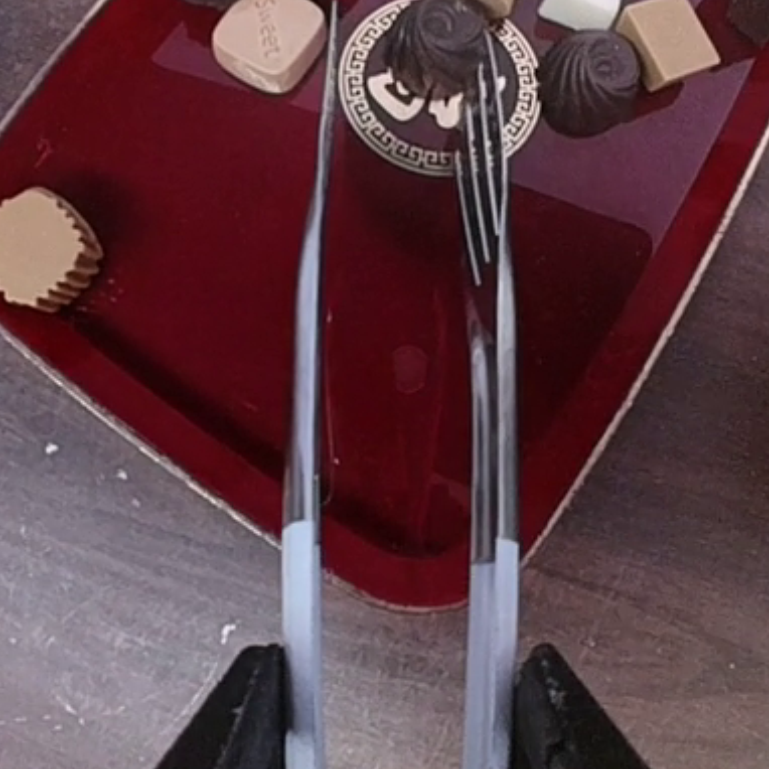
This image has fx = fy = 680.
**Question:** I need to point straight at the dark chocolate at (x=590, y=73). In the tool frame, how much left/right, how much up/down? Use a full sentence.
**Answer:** The sideways and vertical offset from the gripper's axis to the dark chocolate at (x=590, y=73) is 4.9 centimetres right and 7.7 centimetres up.

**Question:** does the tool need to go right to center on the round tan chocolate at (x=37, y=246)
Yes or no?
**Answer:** No.

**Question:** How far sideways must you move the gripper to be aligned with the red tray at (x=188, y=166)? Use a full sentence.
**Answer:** The left/right gap between the gripper fingers and the red tray measures 5.5 centimetres left.

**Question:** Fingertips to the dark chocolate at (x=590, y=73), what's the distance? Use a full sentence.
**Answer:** The dark chocolate at (x=590, y=73) sits 14.2 centimetres from the gripper's fingertips.

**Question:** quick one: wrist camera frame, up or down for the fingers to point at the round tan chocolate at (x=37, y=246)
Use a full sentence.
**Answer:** In this camera frame, the fingers aim at the round tan chocolate at (x=37, y=246) once they move up.

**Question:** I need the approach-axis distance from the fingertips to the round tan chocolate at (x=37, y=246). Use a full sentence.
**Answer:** The along-axis distance from the fingertips to the round tan chocolate at (x=37, y=246) works out to 7.9 centimetres.

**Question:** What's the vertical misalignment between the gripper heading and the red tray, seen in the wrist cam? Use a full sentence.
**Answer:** In the eye-in-hand camera, the up/down gap between the gripper's aim and the red tray is 5.3 centimetres up.

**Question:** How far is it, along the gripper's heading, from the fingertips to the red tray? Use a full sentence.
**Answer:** To be level with the red tray, the gripper must still advance 11.0 centimetres.

